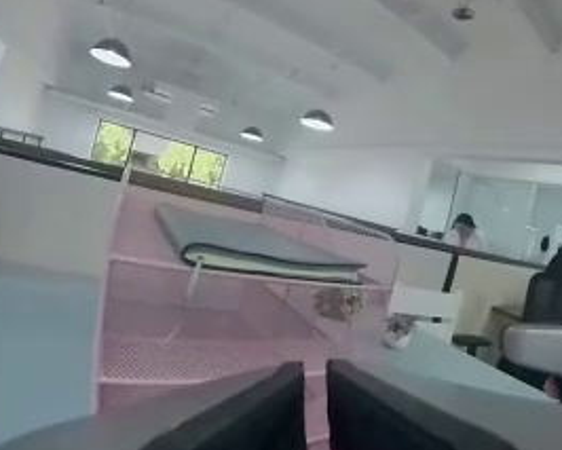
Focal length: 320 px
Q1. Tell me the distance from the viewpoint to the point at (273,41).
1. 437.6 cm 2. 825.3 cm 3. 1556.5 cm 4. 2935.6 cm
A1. 1

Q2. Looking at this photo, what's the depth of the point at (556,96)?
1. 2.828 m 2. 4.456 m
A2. 1

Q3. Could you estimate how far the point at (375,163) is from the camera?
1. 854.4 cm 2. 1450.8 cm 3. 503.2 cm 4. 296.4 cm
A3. 3

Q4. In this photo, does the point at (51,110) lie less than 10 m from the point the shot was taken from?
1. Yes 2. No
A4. 1

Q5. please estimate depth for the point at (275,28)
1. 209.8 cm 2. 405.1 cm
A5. 2

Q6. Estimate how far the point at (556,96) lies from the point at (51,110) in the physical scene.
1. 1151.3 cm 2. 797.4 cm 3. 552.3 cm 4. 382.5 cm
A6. 2

